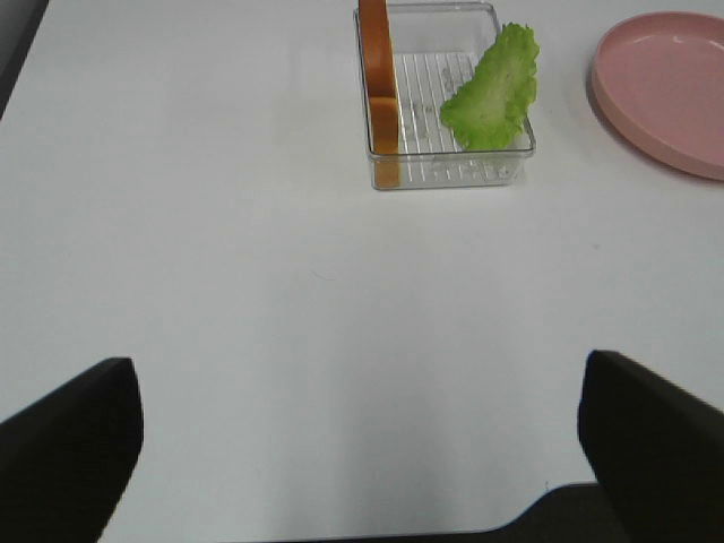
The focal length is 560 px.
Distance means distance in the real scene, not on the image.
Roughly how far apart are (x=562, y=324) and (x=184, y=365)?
10.54 inches

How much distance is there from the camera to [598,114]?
0.52 m

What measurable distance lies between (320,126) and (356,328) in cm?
19.9

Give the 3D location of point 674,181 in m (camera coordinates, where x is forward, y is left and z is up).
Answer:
(0.479, -0.267, 0.055)

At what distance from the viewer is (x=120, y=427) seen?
11.0cm

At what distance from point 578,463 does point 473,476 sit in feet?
0.22

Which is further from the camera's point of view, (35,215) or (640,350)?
(35,215)

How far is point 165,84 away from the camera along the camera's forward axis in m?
0.52

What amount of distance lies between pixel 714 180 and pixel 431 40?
0.931 ft

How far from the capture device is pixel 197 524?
1.087 ft

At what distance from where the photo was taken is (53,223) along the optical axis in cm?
43.8

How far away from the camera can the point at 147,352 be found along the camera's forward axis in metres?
0.39

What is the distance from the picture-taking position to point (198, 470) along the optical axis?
1.139 feet

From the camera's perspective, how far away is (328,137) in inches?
19.50

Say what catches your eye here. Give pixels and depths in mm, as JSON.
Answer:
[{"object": "lettuce", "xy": [494, 92], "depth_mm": 490}]

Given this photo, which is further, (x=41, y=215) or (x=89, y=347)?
(x=41, y=215)

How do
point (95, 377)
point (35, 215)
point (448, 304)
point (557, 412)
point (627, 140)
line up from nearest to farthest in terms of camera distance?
1. point (95, 377)
2. point (557, 412)
3. point (448, 304)
4. point (35, 215)
5. point (627, 140)

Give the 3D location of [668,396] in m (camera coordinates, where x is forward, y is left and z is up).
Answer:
(0.096, -0.053, -0.026)
